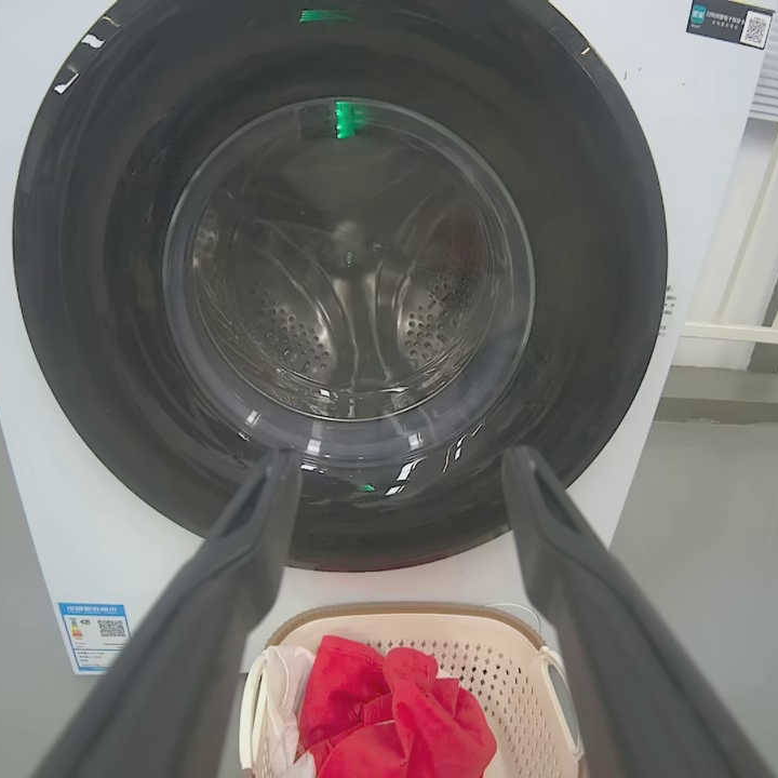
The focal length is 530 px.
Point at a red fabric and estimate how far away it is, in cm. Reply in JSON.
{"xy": [392, 722], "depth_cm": 46.2}
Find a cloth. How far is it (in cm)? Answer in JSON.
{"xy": [286, 668], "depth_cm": 51.7}
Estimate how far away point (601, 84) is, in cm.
35.1
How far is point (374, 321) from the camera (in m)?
0.506
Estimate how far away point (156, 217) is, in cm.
40.5
